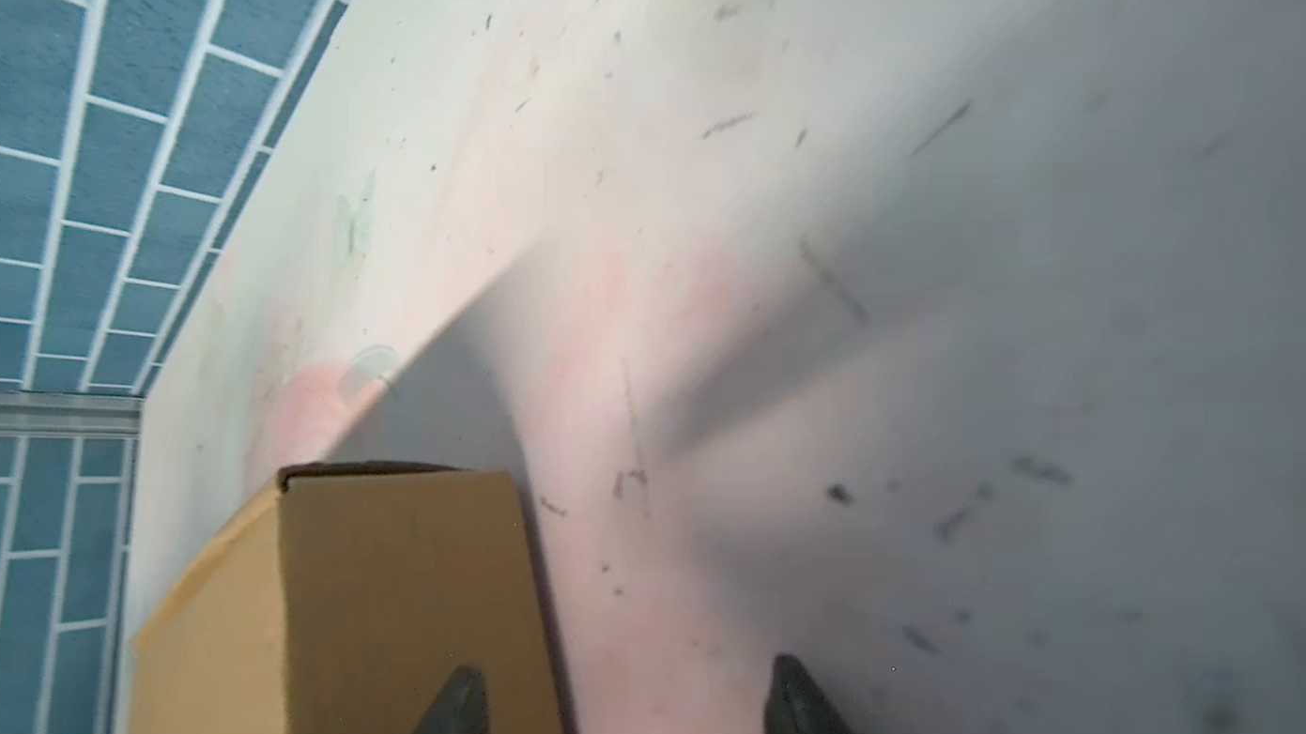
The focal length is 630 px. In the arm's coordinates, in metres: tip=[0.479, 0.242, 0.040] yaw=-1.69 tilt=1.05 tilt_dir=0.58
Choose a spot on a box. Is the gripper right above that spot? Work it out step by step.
Box: pixel (335, 619)
Spot straight below the gripper: (709, 670)
Gap right in the image ≈ -0.046 m
Gap up in the image ≈ 0.008 m
Image right, in the arm's axes = (cos(yaw), sin(yaw)) = (cos(-1.69), sin(-1.69)) = (-0.119, -0.993)
Image up, in the arm's axes = (-sin(yaw), cos(yaw)) = (0.993, -0.119)
Move = gap right × image right + gap up × image up = -0.046 × (-0.119, -0.993) + 0.008 × (0.993, -0.119) = (0.013, 0.045) m
Goal = tip + move = (0.479, 0.242) + (0.013, 0.045) = (0.492, 0.287) m
Distance to move = √(0.013² + 0.045²) = 0.047 m
Lined up (within 0.02 m)? 0.047 ≥ 0.02, so no
